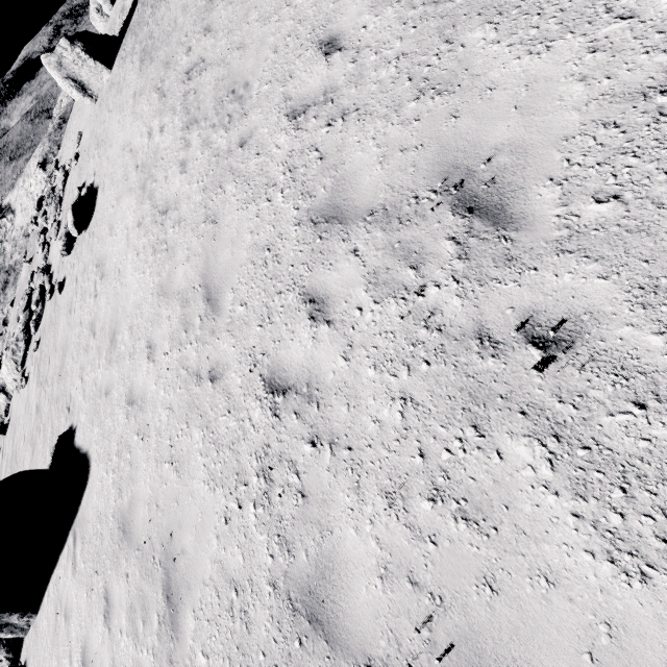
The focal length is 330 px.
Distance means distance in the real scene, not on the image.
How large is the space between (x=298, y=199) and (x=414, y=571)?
4375 millimetres

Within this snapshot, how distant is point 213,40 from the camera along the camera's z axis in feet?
26.6

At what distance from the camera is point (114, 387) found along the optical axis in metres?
7.18

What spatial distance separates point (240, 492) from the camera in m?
4.00

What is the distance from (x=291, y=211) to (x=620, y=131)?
11.5 feet

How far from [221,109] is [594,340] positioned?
7715 millimetres

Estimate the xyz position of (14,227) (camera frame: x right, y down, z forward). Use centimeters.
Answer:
(-2585, -856, 2698)

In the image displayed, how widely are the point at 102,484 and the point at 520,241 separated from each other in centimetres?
799

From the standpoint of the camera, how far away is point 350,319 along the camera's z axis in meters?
3.61

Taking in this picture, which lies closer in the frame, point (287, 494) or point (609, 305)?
point (609, 305)

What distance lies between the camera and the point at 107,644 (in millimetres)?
5102

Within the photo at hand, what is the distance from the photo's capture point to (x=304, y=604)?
3135 millimetres

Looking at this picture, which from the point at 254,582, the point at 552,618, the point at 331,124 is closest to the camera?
the point at 552,618

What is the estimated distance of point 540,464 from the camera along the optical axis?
7.73 ft

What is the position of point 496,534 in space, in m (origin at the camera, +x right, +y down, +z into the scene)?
(1.18, 1.45, 2.41)

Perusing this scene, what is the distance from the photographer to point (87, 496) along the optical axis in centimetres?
684

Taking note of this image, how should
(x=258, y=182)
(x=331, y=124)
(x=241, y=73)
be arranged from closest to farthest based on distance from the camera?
(x=331, y=124)
(x=258, y=182)
(x=241, y=73)

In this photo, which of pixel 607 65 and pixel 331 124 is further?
pixel 331 124

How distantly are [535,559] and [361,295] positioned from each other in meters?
2.59

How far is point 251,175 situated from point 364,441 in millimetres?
4639

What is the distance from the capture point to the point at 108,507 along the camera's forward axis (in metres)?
6.09

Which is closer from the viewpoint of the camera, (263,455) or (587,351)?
(587,351)

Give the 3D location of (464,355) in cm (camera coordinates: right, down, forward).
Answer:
(111, 19, 283)
